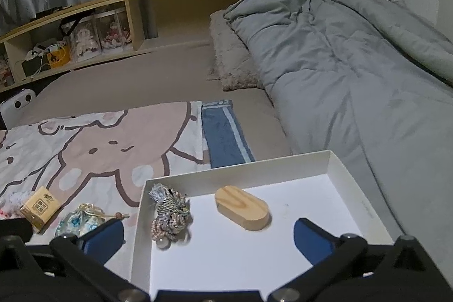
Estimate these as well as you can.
### Which way, right or left in the image, would the blue drawstring pouch be shoved if the oval wooden block seen at (242, 209) were pushed straight into it?
left

### If the frame were rotated by one half-turn, where would the oval wooden block seen at (242, 209) sit relative to the blue drawstring pouch, right or left?
left

